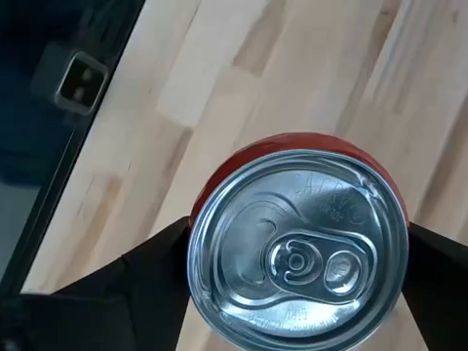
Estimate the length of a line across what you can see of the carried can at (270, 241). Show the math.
Physical span ≈ 5.9 cm
Edges: (190, 241), (407, 241)
Span in the image = 407 − 190 = 217 px
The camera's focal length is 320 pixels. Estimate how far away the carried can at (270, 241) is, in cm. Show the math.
Distance from the camera = focal length × physical span ÷ span in the image = 320 × 5.9 ÷ 217 = 8.7 cm
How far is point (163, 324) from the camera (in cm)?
7.6
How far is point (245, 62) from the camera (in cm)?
30.1
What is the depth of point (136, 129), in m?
0.303
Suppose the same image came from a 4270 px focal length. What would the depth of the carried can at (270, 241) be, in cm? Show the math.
Distance from the camera = focal length × physical span ÷ span in the image = 4270 × 5.9 ÷ 217 = 116.1 cm
